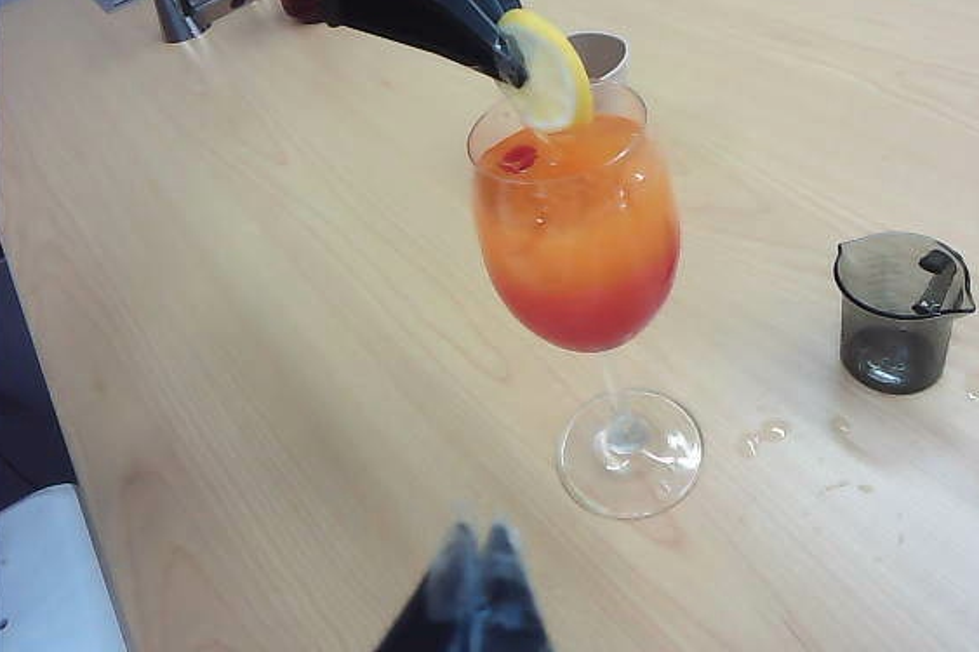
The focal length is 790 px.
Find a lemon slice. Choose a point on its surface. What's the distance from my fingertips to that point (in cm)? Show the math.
Where the fingertips would meet: at (483, 540), depth ≈ 9.6 cm
Lemon slice: at (553, 103), depth ≈ 29.1 cm
Forward = object depth − fingertip depth = 29.1 − 9.6 = 19.5 cm
Right of the fingertips ≈ 0.7 cm
Down from the fingertips ≈ -8.5 cm
Total distance = √(forward² + right² + down²) = √(19.5² + 0.7² + (-8.5)²) = 21.3 cm
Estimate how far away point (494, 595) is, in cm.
8.3
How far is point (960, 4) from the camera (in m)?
0.665
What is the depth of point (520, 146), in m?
0.292
